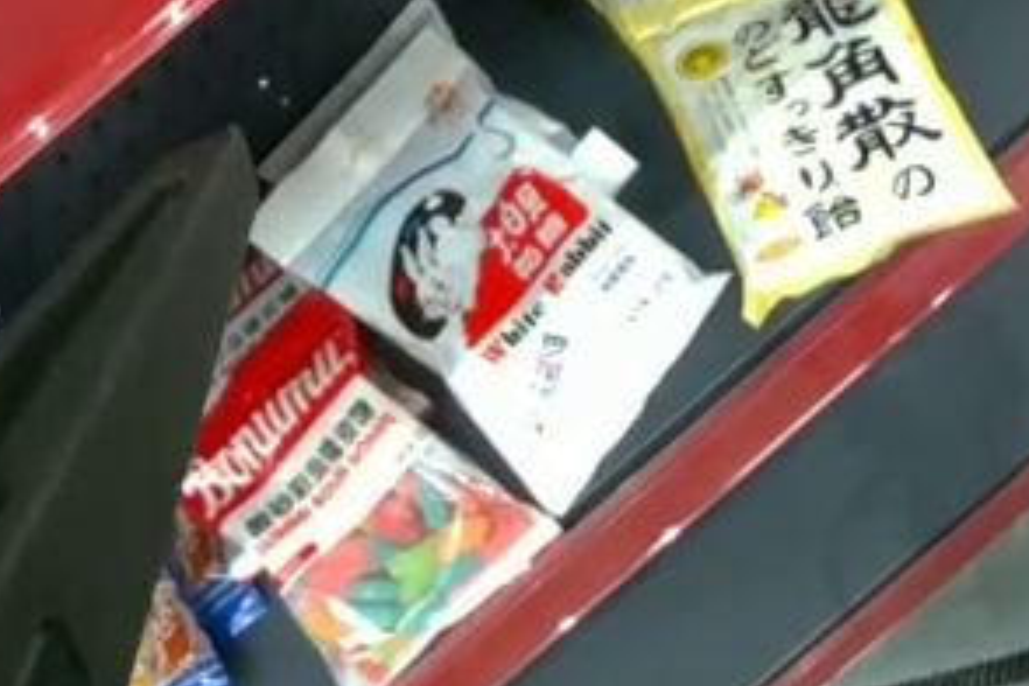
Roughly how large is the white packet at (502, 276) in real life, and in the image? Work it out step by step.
Physical span ≈ 21.1 cm
Opposite edges: (330, 126), (643, 400)
Span in pixels = √((643 - 330)² + (400 - 126)²) = 416 px
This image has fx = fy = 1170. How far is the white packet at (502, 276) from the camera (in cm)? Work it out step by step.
Depth = focal length · physical span / span in pixels = 1170 · 21.1 / 416 = 59.3 cm
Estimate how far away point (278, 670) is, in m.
0.554
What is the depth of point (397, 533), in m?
0.541
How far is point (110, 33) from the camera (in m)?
0.196
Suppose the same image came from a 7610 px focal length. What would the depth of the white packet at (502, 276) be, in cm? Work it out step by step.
Depth = focal length · physical span / span in pixels = 7610 · 21.1 / 416 = 386.0 cm
